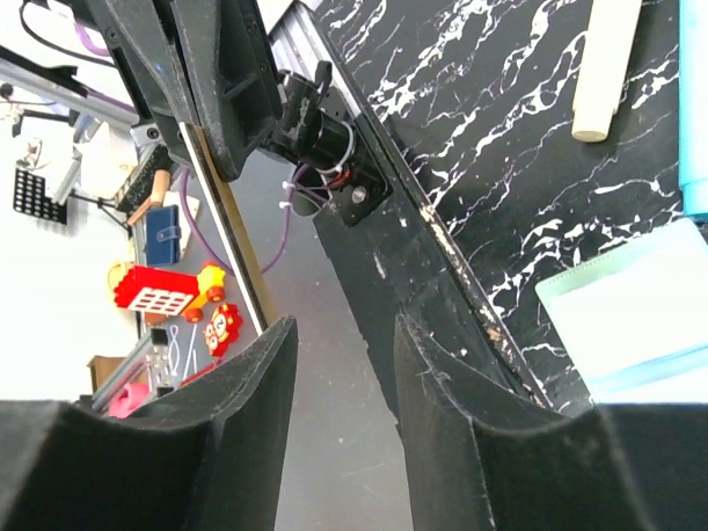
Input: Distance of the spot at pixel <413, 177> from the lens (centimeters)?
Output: That's 47.6 cm.
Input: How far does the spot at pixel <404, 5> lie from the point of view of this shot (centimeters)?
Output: It's roughly 53.9 cm from the lens.
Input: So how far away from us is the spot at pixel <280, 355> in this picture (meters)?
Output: Close to 0.113 m.
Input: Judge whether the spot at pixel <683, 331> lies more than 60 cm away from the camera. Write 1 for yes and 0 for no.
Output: 0
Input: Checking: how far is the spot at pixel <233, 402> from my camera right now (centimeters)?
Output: I'd estimate 7.8 cm.
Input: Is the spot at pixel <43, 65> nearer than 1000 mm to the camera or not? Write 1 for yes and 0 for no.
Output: 1
